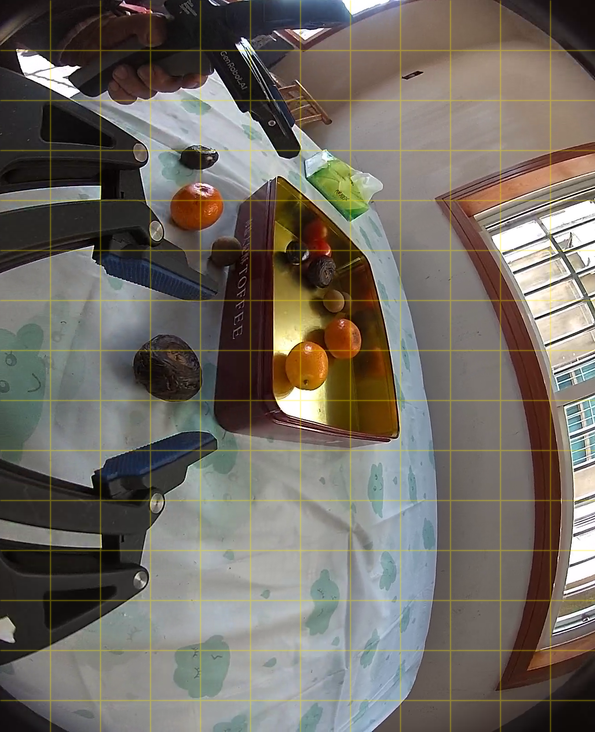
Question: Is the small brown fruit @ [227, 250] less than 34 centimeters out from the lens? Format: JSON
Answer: {"value": true}

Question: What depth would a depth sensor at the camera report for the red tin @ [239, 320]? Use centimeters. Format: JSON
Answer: {"value_cm": 18.1}

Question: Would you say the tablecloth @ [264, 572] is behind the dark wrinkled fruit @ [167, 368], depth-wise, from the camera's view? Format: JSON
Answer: {"value": true}

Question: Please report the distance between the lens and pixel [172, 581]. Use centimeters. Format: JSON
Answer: {"value_cm": 11.1}

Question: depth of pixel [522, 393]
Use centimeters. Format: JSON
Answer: {"value_cm": 45.8}

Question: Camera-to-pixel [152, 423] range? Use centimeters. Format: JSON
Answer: {"value_cm": 14.0}

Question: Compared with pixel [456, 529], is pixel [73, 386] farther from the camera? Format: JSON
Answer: {"value": false}

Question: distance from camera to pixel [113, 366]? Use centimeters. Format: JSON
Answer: {"value_cm": 13.1}

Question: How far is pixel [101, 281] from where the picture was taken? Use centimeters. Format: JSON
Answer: {"value_cm": 13.5}

